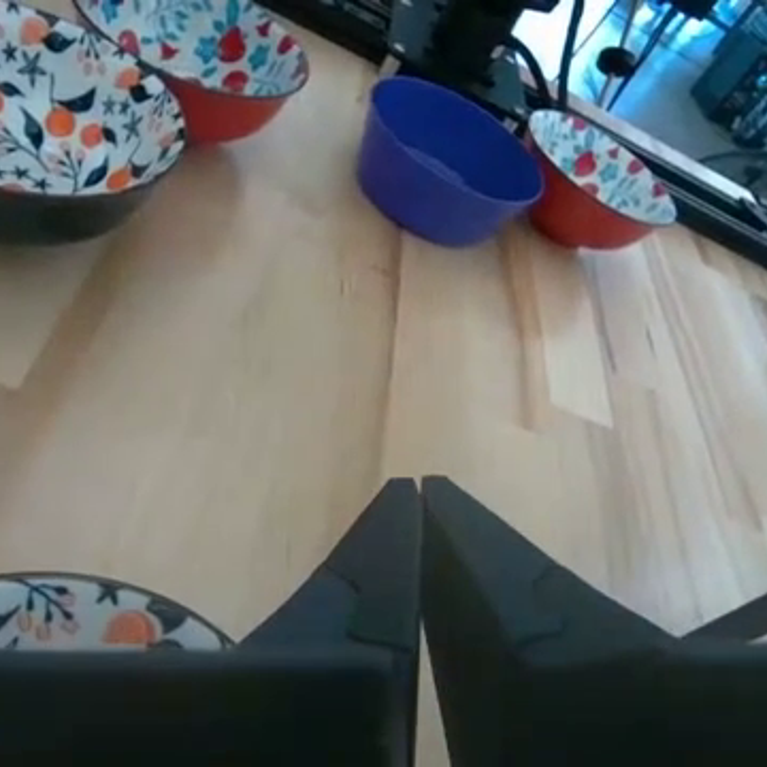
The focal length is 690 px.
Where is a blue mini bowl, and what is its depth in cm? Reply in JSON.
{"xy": [435, 131], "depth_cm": 45.5}
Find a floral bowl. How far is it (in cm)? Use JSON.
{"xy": [18, 124], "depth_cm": 29.5}
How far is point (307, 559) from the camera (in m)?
0.245
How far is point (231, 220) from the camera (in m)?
0.345
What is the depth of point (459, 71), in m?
0.537
